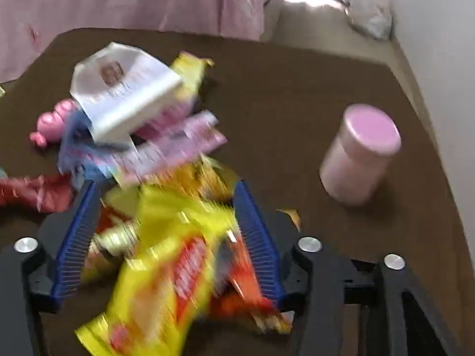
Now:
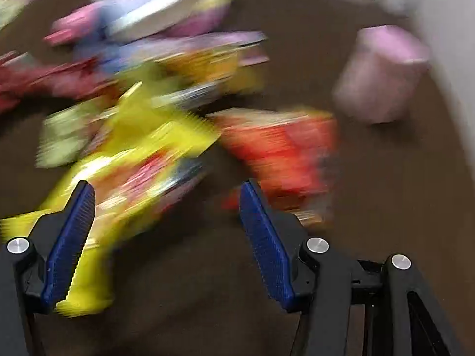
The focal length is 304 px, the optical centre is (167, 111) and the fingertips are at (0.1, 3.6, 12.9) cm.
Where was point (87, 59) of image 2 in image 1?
[65, 171]
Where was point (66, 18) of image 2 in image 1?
[46, 116]
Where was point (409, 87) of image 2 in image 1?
[382, 172]
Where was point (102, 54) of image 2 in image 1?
[82, 158]
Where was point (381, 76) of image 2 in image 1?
[356, 161]
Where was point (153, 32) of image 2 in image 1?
[130, 129]
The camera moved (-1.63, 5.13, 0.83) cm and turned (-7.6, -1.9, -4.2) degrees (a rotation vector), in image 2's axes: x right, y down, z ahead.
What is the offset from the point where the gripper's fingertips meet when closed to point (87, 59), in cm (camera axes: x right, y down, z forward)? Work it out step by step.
In image 1: (65, 171)
Lens distortion: too large to triangulate
Depth ≈ 22.6 cm
Right of the camera ≈ -6.1 cm
Down from the camera ≈ -4.0 cm
From the fingertips = (right, down, depth) - fingertips = (-6.1, -4.0, 22.6) - (0.1, 3.6, 12.9) = (-6.2, -7.6, 9.7) cm
Between the fingers? no
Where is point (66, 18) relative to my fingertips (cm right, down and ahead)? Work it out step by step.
In image 1: (46, 116)
Lens distortion: too large to triangulate
Depth ≈ 27.4 cm
Right of the camera ≈ -9.8 cm
Down from the camera ≈ -9.0 cm
From the fingertips = (right, down, depth) - fingertips = (-9.8, -9.0, 27.4) - (0.1, 3.6, 12.9) = (-9.9, -12.6, 14.5) cm
Between the fingers? no
